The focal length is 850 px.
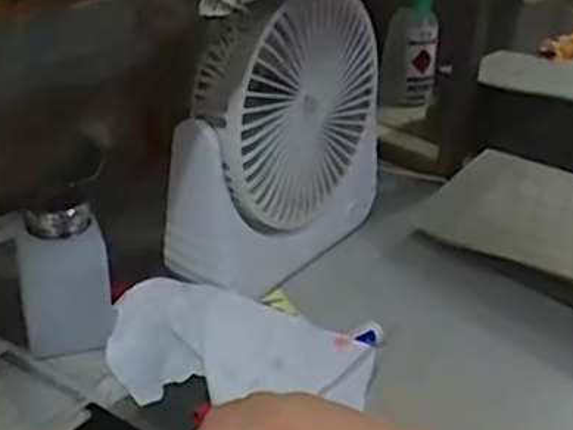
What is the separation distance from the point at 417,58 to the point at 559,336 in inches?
17.65

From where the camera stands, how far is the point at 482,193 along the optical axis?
673 millimetres

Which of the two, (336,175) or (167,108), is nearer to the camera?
(336,175)

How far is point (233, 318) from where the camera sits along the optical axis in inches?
20.84

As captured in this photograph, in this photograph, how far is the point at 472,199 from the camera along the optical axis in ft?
2.198

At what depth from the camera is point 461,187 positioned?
0.690 m

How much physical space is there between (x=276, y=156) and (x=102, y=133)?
1.012ft

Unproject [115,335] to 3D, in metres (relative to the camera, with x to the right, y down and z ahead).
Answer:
(-0.111, 0.078, 0.544)

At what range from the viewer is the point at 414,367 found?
23.21 inches

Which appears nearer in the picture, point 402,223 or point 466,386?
point 466,386

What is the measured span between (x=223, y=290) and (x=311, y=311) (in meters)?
0.083

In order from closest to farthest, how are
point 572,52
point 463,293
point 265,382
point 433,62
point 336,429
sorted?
point 336,429, point 265,382, point 463,293, point 433,62, point 572,52

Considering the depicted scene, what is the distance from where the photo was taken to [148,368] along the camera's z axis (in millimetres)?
521

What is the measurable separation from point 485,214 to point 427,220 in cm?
4.3

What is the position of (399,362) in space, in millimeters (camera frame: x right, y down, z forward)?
(79, 103, 591)

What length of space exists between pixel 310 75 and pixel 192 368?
0.690 feet

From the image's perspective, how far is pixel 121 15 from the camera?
1.292ft

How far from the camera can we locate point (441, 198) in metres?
0.680

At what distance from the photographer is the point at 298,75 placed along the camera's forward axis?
0.566m

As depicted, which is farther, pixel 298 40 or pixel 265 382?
pixel 298 40

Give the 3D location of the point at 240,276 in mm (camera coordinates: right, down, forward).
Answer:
(-31, 41, 568)

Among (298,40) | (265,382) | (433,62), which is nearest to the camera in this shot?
(265,382)

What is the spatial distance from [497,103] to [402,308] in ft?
0.982
